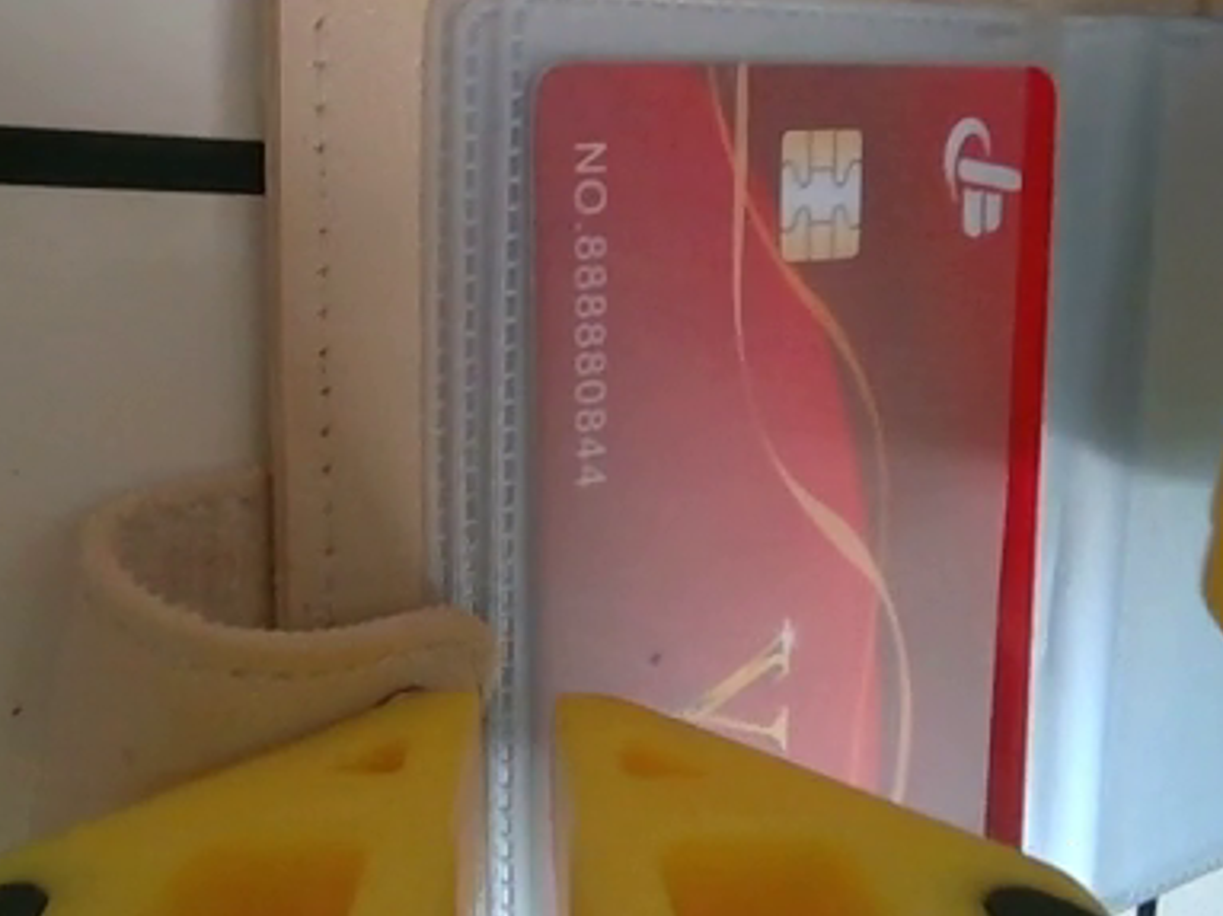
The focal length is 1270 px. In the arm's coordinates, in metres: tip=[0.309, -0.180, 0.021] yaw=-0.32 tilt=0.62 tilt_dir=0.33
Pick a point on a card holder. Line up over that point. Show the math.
Card holder: pixel (362, 253)
Where the gripper would land: (484, 725)
Offset right in the image ≈ -0.007 m
Offset up in the image ≈ 0.037 m
Image right, in the arm's axes = (cos(yaw), sin(yaw)) = (cos(-0.32), sin(-0.32)) = (0.949, -0.315)
Image up, in the arm's axes = (-sin(yaw), cos(yaw)) = (0.315, 0.949)
Move = offset right × image right + offset up × image up = -0.007 × (0.949, -0.315) + 0.037 × (0.315, 0.949) = (0.005, 0.037) m
Target = tip + move = (0.309, -0.180) + (0.005, 0.037) = (0.314, -0.143) m
Distance to move = √(0.005² + 0.037²) = 0.037 m
Lined up already (within 0.02 m)? 0.037 ≥ 0.02, so no
